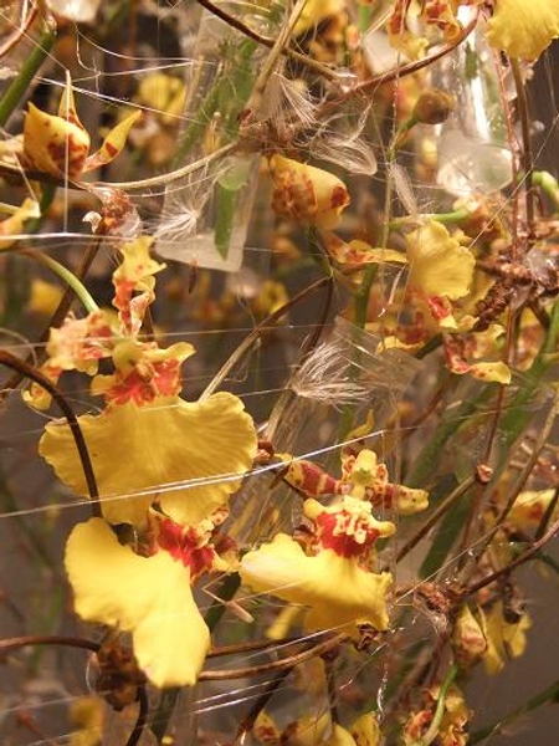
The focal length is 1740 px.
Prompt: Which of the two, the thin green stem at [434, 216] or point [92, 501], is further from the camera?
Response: thin green stem at [434, 216]

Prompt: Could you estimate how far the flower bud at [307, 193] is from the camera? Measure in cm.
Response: 28.1

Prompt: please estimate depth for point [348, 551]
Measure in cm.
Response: 26.6

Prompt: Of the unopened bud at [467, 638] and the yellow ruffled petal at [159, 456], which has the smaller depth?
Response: yellow ruffled petal

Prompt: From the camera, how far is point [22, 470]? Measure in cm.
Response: 25.8

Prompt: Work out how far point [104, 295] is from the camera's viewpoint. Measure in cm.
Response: 26.6

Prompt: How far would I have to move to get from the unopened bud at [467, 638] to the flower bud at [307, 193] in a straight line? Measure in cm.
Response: 8.7

